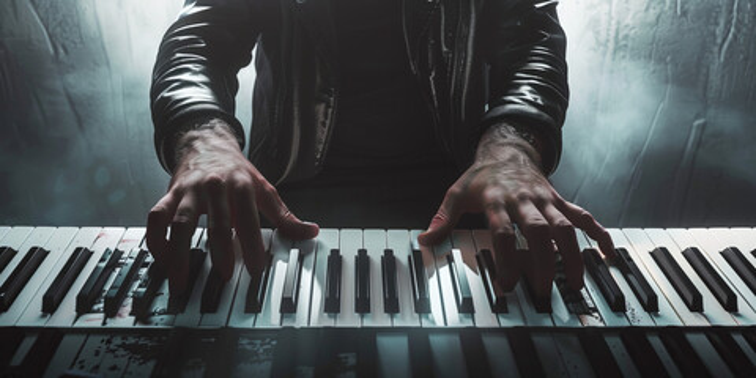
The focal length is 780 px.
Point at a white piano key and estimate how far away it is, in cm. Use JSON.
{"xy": [375, 279], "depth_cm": 93.0}
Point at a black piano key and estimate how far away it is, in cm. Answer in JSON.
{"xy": [123, 284], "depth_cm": 89.9}
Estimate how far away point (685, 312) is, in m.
0.892
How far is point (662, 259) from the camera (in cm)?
97.7
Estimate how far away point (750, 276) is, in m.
0.957
